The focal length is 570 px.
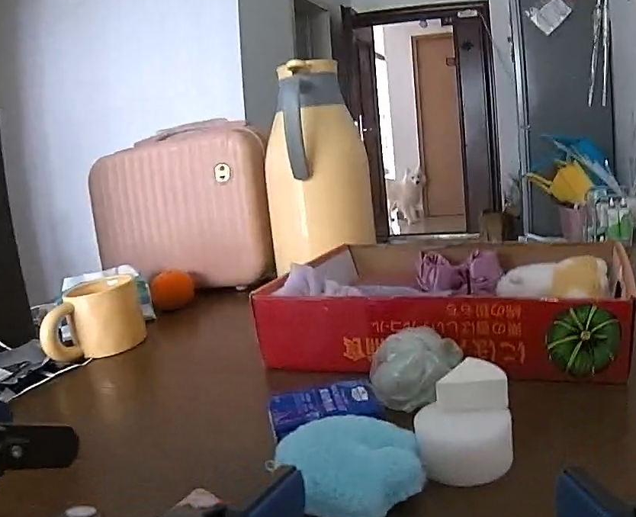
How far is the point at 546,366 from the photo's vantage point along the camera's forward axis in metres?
0.405

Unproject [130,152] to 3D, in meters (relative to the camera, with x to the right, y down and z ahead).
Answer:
(-0.293, -0.167, 0.835)

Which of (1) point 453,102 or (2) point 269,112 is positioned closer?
(2) point 269,112

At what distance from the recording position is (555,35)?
2830mm

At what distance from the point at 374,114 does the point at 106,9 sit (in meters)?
2.500

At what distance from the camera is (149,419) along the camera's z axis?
0.450 m

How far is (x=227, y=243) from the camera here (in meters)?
0.818

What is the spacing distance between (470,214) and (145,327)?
4.493 m

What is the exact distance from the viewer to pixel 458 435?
301mm

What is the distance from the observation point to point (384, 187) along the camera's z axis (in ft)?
16.520

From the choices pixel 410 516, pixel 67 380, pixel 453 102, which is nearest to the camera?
pixel 410 516

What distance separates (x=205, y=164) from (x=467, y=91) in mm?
4330

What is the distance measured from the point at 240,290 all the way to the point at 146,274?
0.160m

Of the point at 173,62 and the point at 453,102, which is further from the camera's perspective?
the point at 453,102

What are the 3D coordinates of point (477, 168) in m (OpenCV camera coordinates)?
(1.348, -0.799, 4.756)

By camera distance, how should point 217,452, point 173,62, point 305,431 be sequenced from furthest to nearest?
point 173,62 > point 217,452 > point 305,431

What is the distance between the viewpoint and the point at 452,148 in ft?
16.396

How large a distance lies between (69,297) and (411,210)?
4.784m

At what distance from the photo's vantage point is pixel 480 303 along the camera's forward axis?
0.416m

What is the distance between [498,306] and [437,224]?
4875 mm

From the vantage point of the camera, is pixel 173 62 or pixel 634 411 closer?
pixel 634 411

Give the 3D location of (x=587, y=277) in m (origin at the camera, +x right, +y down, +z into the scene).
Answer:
(0.256, 0.014, 0.499)

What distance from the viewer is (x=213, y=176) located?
80.0 cm
